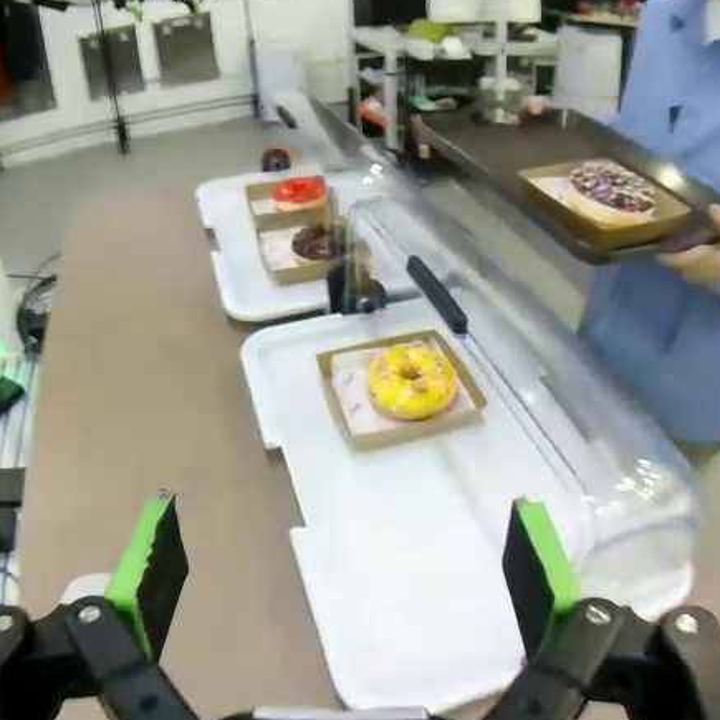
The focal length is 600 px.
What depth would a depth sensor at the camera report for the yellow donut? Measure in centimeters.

59.7

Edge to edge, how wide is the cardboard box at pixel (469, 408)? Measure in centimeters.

14.8

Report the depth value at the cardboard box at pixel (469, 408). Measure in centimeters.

58.9

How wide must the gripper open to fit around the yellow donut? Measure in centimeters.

8.9

